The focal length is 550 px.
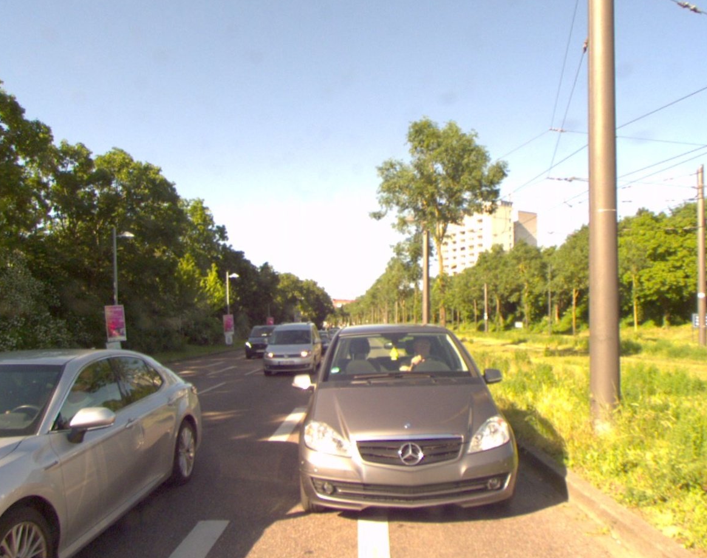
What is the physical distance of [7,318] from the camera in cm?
2311

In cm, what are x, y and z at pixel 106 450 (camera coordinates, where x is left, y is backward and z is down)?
(184, -397, 128)

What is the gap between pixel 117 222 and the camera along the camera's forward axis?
3053cm

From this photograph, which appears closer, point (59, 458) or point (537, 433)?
point (59, 458)

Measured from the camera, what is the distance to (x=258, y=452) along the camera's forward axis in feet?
24.3

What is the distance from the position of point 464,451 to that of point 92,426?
290cm

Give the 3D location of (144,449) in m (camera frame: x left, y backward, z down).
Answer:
(1.77, -4.52, 1.45)

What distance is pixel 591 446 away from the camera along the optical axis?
19.5ft

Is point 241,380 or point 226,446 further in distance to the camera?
point 241,380

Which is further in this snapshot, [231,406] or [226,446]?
[231,406]

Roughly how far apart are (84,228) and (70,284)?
671 cm

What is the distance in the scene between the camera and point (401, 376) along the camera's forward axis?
597 centimetres

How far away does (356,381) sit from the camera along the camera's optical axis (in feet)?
20.0

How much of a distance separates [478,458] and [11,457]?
3.27 metres

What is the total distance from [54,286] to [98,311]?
2.42 meters

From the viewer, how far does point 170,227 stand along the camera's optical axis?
2981 centimetres

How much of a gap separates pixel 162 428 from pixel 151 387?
446 millimetres

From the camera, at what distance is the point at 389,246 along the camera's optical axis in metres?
33.0

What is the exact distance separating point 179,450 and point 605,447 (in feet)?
14.9

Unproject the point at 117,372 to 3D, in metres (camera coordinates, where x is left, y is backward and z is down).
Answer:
(2.09, -4.79, 0.83)

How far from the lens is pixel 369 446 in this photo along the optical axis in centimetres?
409

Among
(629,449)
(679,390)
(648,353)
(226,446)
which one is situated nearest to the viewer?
(629,449)

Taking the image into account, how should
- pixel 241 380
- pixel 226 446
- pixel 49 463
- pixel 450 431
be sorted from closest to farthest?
pixel 49 463 < pixel 450 431 < pixel 226 446 < pixel 241 380
